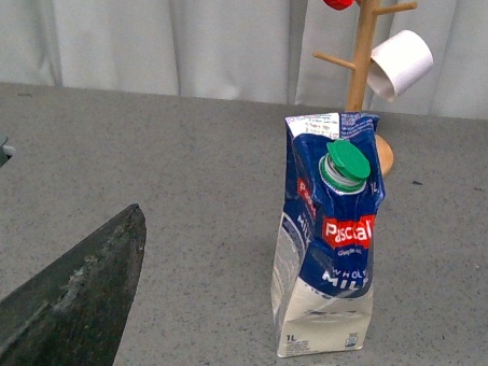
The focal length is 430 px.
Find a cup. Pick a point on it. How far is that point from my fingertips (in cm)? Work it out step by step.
Where the fingertips would meet: pixel (325, 220), depth ≈ 10.2 cm
Cup: pixel (403, 59), depth ≈ 51.9 cm
Forward = object depth − fingertip depth = 51.9 − 10.2 = 41.7 cm
Right of the fingertips ≈ 13.7 cm
Down from the fingertips ≈ -11.8 cm
Straight-line distance = √(forward² + right² + down²) = √(41.7² + 13.7² + (-11.8)²) = 45.5 cm
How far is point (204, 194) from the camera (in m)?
0.528
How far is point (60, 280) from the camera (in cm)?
7.2
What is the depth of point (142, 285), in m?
0.413
